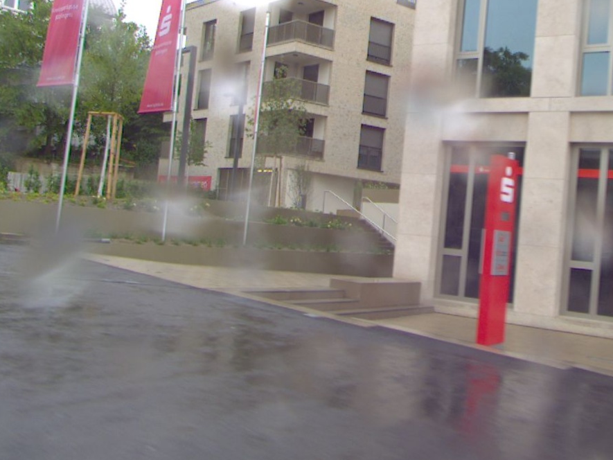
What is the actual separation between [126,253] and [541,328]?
27.8ft

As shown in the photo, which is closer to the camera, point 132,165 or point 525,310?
point 525,310

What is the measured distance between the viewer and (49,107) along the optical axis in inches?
1807

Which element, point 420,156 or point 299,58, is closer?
point 420,156

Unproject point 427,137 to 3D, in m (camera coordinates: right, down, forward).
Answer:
(2.56, -1.87, 14.18)

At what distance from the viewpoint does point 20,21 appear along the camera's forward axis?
46.3 meters

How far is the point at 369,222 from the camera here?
28.3 m

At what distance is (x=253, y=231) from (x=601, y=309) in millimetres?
10214

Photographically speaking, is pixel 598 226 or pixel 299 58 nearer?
pixel 598 226

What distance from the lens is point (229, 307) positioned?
9.08m

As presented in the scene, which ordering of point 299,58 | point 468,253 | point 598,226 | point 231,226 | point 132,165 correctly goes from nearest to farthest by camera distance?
point 598,226, point 468,253, point 231,226, point 299,58, point 132,165

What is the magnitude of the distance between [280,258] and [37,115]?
32078 millimetres

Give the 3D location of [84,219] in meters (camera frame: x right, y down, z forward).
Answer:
(-4.59, -0.23, 15.51)

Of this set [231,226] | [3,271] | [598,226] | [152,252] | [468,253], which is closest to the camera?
[3,271]

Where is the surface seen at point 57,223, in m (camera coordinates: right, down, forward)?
(-4.77, -0.14, 14.42)

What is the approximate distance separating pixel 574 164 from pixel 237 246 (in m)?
8.57

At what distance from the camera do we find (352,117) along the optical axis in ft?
121

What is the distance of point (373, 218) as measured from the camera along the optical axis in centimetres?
2809

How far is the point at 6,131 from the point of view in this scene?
45850mm

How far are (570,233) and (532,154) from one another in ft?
5.37

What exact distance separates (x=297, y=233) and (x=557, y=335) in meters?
10.2

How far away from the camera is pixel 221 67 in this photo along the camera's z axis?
41.0 m

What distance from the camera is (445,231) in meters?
14.1
